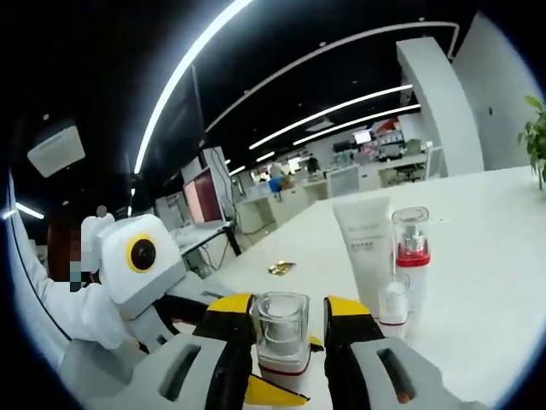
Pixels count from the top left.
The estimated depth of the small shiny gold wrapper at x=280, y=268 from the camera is 0.49 m.
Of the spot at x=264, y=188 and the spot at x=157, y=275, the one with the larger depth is the spot at x=264, y=188.
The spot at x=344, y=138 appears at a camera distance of 4.74 m.
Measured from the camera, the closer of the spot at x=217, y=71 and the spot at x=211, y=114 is the spot at x=217, y=71.
